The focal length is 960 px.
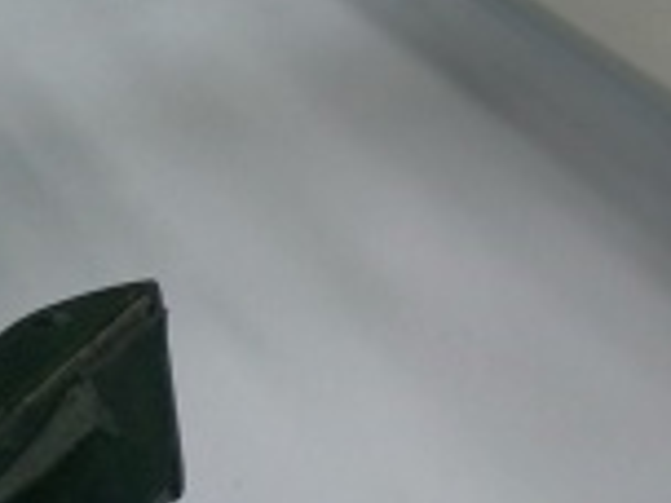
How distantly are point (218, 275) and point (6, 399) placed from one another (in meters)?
0.225

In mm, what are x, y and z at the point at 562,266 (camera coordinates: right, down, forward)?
(66, 5, 272)

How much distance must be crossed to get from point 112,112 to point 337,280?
117mm

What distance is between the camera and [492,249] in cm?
28.2

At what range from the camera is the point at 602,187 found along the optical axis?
0.289 m

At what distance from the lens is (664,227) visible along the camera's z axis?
0.896ft

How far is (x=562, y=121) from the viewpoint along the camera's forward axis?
0.310m

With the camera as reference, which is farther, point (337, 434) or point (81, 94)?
point (81, 94)

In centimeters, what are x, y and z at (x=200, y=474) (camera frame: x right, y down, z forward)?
(-3.3, 5.7, 25.7)

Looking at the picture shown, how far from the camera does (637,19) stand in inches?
12.34

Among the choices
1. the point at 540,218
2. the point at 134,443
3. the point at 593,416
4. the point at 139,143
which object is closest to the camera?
the point at 134,443

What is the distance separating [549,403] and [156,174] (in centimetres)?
15.6

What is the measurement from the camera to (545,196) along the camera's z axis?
11.46 inches

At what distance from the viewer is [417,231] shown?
294 mm

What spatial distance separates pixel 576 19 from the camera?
0.320m

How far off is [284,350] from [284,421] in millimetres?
23

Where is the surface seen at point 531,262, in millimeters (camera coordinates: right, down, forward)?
(57, 3, 276)

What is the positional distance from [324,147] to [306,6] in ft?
0.260

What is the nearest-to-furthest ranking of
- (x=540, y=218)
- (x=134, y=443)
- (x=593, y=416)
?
(x=134, y=443), (x=593, y=416), (x=540, y=218)

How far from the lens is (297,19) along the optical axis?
0.373m

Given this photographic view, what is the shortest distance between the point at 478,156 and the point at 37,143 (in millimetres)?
151

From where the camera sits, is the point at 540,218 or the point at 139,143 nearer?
the point at 540,218

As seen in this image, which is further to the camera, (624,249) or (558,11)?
(558,11)
